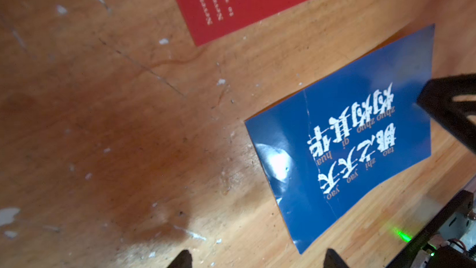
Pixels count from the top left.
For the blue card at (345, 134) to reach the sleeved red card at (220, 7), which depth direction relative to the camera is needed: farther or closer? closer
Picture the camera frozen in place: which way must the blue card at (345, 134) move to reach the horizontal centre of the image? left
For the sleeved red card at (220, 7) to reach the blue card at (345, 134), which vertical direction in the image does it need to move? down
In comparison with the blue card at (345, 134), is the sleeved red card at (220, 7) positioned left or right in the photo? left
